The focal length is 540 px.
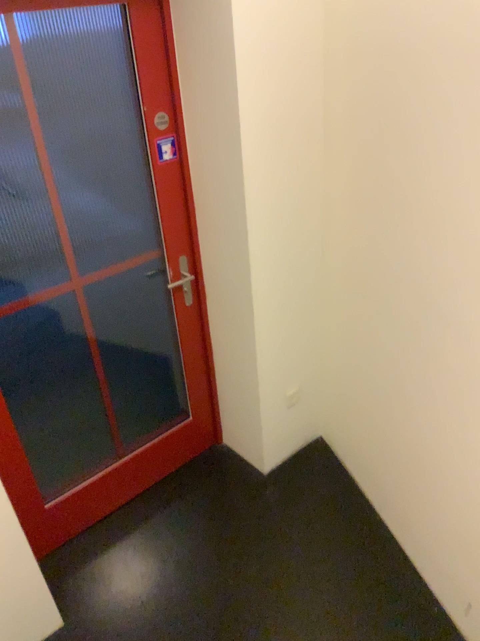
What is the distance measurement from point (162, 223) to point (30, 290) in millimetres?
1832

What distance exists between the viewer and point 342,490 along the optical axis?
8.00ft

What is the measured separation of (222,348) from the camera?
2.39 metres

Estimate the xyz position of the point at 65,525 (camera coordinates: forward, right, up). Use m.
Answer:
(2.28, -0.74, -0.90)

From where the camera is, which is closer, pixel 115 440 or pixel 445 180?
pixel 445 180

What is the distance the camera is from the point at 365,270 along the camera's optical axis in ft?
6.30

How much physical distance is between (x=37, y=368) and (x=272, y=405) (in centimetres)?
191

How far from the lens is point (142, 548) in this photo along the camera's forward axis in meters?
2.26

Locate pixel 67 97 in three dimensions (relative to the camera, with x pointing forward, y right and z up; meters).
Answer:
(2.71, -0.86, 1.09)

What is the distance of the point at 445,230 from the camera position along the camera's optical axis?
4.73 ft

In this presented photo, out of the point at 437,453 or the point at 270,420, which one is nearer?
the point at 437,453

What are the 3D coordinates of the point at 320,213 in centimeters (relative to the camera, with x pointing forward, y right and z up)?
(212, 32, 40)

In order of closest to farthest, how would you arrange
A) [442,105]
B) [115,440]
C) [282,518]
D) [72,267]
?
[442,105]
[72,267]
[282,518]
[115,440]

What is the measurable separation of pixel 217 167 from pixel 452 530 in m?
1.45

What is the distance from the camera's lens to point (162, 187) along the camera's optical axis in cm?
205

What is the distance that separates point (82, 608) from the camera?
2045 millimetres

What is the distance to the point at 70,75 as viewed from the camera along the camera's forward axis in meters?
2.61

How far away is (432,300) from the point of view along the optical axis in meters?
1.57

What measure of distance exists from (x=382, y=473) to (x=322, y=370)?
556 mm

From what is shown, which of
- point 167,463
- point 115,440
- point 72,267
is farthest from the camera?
point 115,440

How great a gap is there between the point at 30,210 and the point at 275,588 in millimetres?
2596

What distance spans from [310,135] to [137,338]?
204 centimetres
